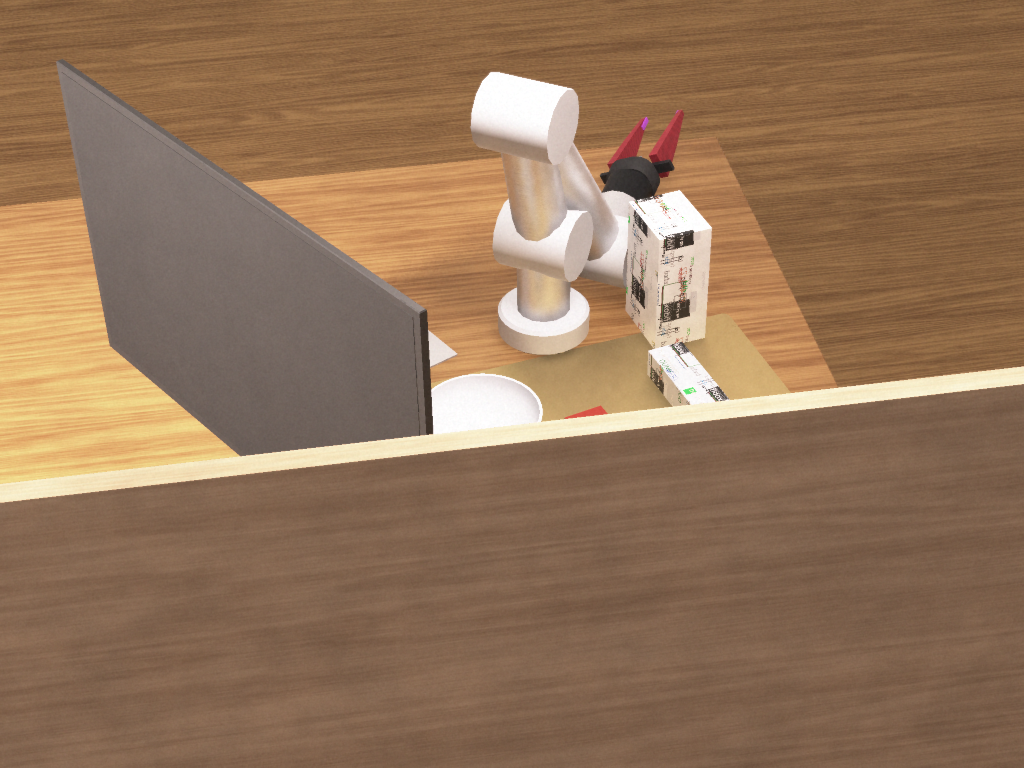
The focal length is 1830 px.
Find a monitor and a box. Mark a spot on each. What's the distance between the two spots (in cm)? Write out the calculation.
Monitor: pixel (238, 295), depth ≈ 174.6 cm
Box: pixel (667, 269), depth ≈ 211.2 cm
Difference across the image ≈ 44.2 cm
Depth difference = 211.2 - 174.6 = 36.6 cm
Straight-line distance = √(difference across the image² + depth difference²) = √(44.2² + 36.6²) = 57.4 cm
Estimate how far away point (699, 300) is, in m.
2.16
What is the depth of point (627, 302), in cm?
223.0
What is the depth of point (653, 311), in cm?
215.3
